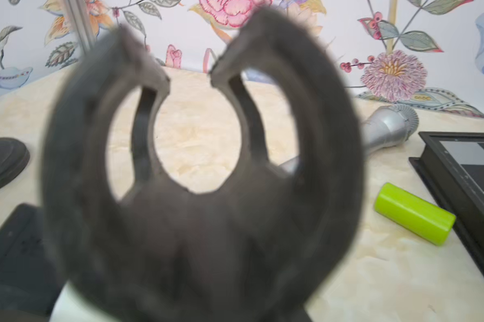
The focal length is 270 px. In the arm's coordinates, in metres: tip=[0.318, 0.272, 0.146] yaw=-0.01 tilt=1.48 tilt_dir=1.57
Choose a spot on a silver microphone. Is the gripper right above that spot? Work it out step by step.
Silver microphone: at (390, 125)
Spot straight below the gripper: below the image
Error right in the image ~ 0.205 m
Error up in the image ~ 0.234 m
Image right, in the arm's axes = (cos(yaw), sin(yaw)) = (cos(-0.01), sin(-0.01)) = (1.000, -0.010)
Image up, in the arm's axes = (-sin(yaw), cos(yaw)) = (0.010, 1.000)
Move = error right * image right + error up * image up = 0.205 * (1.000, -0.010) + 0.234 * (0.010, 1.000) = (0.207, 0.232) m
New position = tip + move = (0.318, 0.272) + (0.207, 0.232) = (0.525, 0.504) m
Distance to move = sqrt(0.207**2 + 0.232**2) = 0.311 m
Lined up (within 0.02 m)? 0.311 >= 0.02, so no
